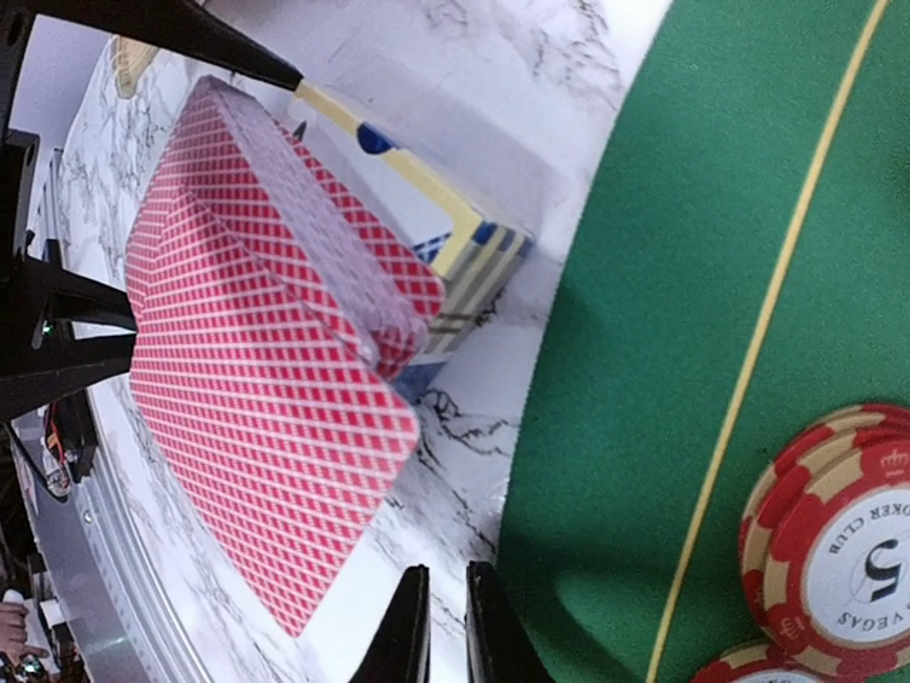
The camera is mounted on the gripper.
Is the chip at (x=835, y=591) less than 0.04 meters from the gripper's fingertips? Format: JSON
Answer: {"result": false}
